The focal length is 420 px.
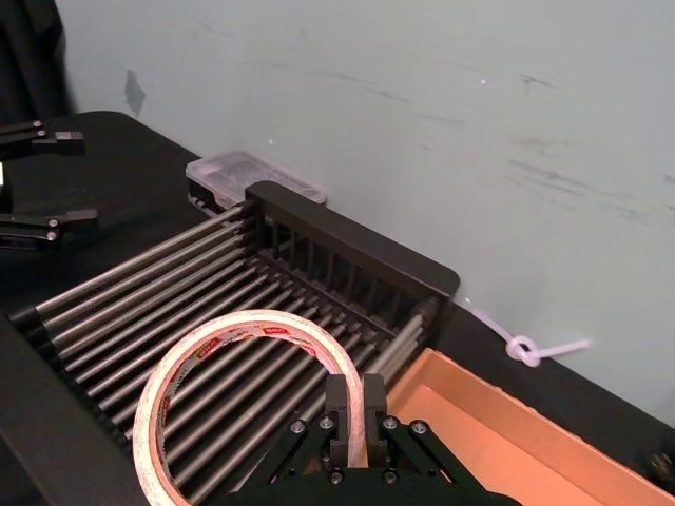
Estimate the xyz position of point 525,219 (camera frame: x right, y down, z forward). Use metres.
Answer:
(0.149, -0.032, 0.332)

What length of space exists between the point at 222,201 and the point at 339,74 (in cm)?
18.8

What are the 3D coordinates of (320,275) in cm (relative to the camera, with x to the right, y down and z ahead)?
(-1.9, 1.6, 39.9)

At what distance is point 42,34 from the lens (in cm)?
77.8

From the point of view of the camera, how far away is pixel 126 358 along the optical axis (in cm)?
32.3

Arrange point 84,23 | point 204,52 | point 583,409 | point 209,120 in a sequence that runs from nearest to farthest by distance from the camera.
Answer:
point 583,409, point 204,52, point 209,120, point 84,23

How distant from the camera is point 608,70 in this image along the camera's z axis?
0.256m

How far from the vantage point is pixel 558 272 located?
33.3 cm

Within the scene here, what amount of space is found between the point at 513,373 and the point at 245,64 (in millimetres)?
433

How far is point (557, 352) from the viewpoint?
35.3 centimetres

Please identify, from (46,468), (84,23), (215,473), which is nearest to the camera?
(46,468)

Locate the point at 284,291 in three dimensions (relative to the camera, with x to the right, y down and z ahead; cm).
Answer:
(-5.3, 3.1, 39.5)

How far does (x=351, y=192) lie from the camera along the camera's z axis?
0.450 meters

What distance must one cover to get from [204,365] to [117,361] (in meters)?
0.065

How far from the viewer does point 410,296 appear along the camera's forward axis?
12.46 inches

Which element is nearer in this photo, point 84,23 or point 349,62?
point 349,62

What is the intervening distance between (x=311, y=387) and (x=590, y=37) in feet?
0.985

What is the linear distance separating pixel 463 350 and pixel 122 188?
1.523 ft

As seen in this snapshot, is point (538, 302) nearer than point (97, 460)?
No

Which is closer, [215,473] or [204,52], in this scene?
[215,473]

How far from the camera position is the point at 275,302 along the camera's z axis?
380mm

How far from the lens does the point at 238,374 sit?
1.029ft

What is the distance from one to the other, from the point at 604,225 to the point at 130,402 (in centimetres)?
36.1
